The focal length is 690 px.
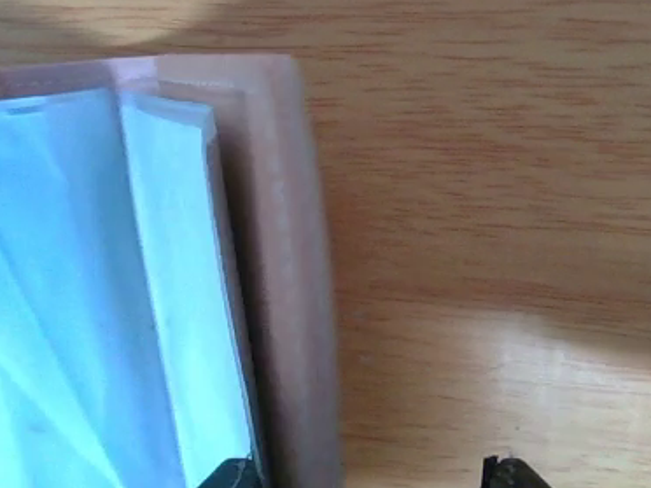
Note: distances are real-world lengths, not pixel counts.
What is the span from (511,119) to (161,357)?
0.260ft

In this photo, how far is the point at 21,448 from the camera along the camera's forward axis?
131 mm

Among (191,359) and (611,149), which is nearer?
(611,149)

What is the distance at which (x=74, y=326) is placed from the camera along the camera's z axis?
0.129 metres

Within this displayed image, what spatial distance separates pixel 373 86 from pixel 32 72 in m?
0.067

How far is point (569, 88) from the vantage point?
10.3cm

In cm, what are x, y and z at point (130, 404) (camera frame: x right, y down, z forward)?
(-3.8, 3.1, 13.6)

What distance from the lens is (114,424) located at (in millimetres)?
136

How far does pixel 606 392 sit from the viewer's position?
117mm

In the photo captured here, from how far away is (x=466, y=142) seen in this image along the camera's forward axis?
11.2 centimetres

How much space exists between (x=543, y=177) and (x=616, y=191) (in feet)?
0.038

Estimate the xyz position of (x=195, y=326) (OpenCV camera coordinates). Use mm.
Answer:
(-22, 14, 120)

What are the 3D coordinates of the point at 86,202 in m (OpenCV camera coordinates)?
(-0.042, -0.007, 0.125)

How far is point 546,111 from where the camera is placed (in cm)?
10.5

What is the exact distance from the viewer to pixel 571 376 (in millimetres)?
118

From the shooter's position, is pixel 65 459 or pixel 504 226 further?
pixel 65 459

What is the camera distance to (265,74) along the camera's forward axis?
116mm

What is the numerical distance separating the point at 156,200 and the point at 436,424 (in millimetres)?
67

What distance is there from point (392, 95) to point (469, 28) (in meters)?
0.016

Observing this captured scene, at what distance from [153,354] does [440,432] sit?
5.8 centimetres

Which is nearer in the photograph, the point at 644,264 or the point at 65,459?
the point at 644,264
